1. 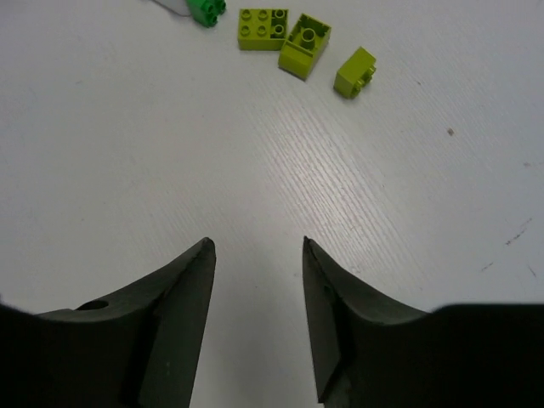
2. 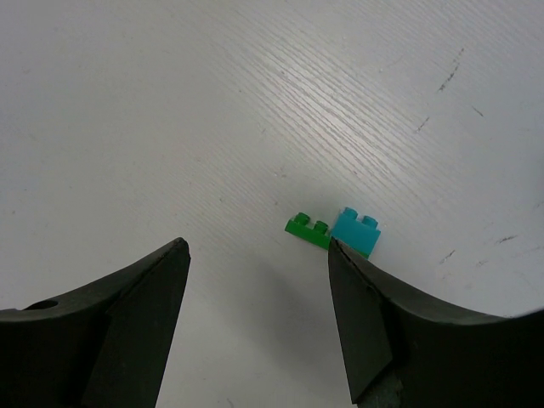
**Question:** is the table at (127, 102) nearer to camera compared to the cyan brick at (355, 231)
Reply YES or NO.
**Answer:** NO

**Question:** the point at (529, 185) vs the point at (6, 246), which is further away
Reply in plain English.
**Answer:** The point at (6, 246) is further away.

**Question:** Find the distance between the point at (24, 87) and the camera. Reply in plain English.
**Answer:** It's 0.313 m away.

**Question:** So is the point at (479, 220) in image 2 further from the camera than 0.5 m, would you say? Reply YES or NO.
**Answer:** NO

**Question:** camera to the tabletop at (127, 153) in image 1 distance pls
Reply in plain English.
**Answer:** About 0.334 m.

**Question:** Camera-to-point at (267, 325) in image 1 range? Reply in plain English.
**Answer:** 0.307 m from the camera.

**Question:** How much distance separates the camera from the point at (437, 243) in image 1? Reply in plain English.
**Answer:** Somewhere near 0.302 m.

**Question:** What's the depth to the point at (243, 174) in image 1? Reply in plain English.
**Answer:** I'd say 0.322 m.

